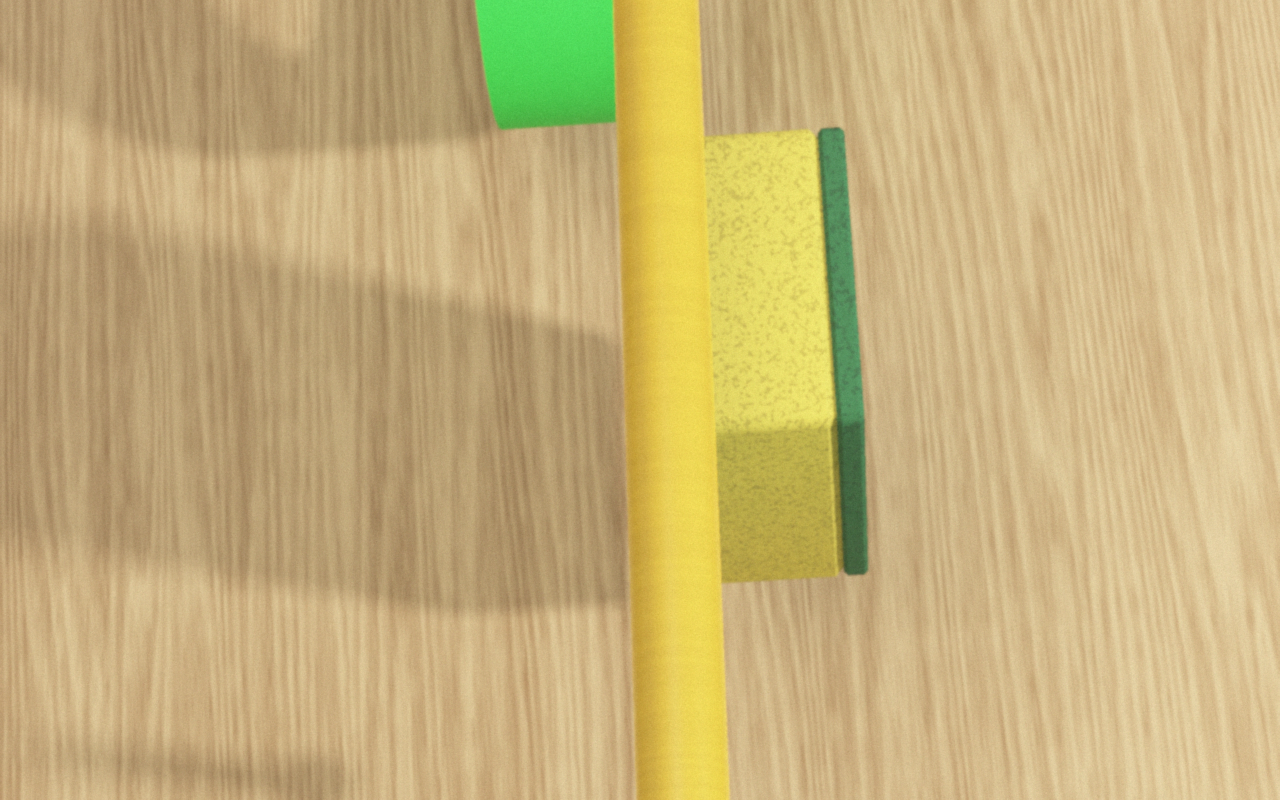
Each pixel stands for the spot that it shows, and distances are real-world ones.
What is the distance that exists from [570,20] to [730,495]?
0.431 ft

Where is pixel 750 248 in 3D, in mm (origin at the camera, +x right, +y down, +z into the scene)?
(24, -33, 774)

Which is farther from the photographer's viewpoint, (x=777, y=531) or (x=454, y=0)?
(x=454, y=0)

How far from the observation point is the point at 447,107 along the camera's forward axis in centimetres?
97.7

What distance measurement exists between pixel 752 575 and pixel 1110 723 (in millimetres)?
111

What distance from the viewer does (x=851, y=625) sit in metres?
0.915

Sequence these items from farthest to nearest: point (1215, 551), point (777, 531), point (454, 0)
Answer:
point (454, 0) > point (1215, 551) > point (777, 531)

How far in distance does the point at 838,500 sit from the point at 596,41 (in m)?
0.133

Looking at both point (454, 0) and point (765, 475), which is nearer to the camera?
point (765, 475)

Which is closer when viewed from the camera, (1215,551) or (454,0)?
(1215,551)

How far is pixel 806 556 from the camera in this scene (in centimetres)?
84.2

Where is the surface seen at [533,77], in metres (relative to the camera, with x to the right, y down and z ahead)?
(-0.026, -0.079, 0.868)

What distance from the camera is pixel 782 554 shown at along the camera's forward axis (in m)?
0.840

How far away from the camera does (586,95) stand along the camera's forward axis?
0.876 meters

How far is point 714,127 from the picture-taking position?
38.16 inches

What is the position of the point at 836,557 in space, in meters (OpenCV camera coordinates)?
(0.047, 0.038, 0.845)

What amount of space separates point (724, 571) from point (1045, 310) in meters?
0.143

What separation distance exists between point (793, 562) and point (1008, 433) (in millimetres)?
108

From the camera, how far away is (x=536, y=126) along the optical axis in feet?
2.953

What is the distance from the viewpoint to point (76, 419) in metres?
0.951

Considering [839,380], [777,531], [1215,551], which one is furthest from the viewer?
[1215,551]

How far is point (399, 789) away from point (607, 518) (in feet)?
0.294

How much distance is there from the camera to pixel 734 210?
778 millimetres
